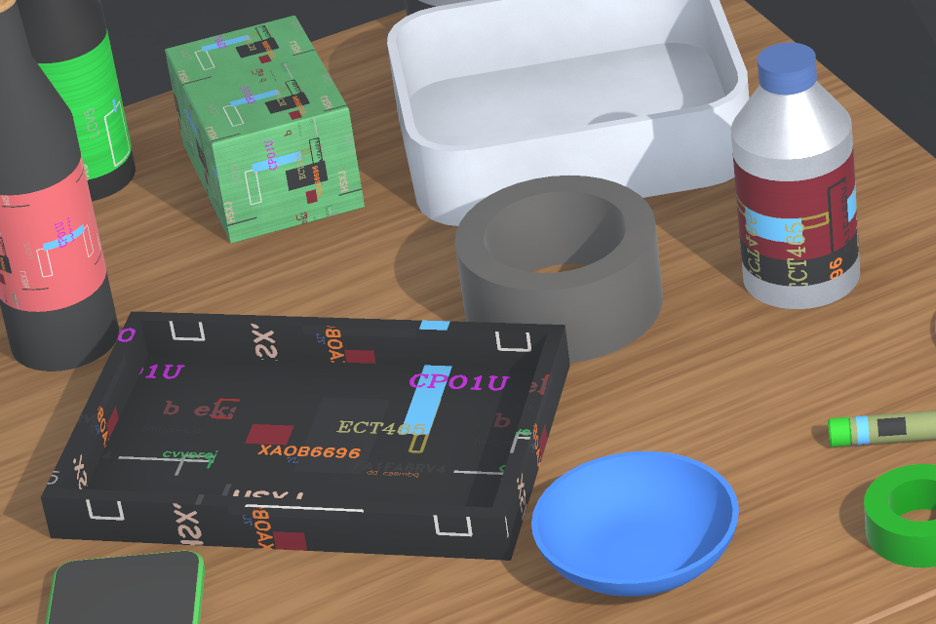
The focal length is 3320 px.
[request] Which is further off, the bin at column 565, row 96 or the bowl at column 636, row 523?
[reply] bin
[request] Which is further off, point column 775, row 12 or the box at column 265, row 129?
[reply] point column 775, row 12
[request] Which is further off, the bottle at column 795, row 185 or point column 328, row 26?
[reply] point column 328, row 26
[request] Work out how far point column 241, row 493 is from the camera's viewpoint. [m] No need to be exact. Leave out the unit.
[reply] 1.7
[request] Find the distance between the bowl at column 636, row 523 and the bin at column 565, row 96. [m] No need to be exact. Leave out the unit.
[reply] 0.4
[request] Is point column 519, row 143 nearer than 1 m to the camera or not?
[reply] no
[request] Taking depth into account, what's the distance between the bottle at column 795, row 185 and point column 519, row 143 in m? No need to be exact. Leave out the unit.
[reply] 0.2
